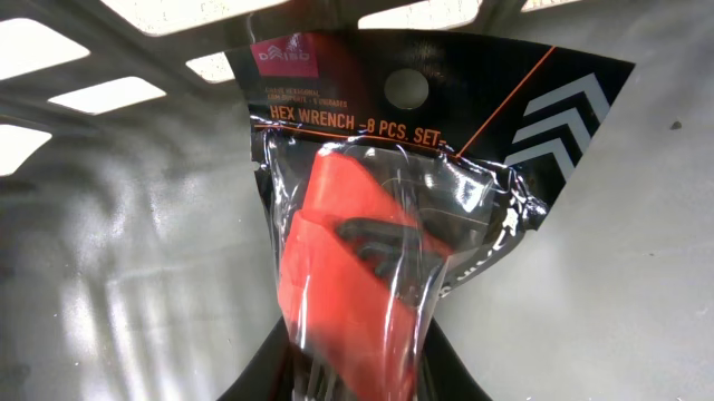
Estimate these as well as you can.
d(the spot at [150, 341], the spot at [543, 302]) (cm)	11.9
d(the spot at [195, 188], the spot at [444, 60]) (cm)	7.6
d(the spot at [86, 369], the spot at [579, 313]) (cm)	15.0
